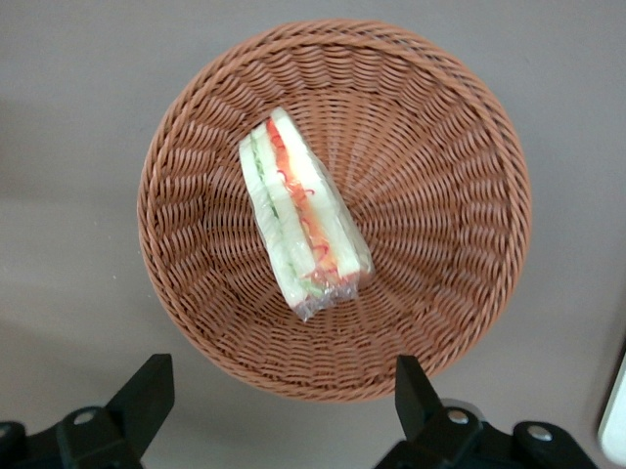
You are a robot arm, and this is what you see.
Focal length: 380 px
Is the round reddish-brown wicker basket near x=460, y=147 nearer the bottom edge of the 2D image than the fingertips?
no

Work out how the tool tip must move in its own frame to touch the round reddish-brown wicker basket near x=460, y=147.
12.3 cm to the right / 10.1 cm up / 14.2 cm forward

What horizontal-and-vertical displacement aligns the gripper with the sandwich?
0.5 cm to the right / 5.8 cm up

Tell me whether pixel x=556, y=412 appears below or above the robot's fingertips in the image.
below

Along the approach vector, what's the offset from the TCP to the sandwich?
8.0 cm

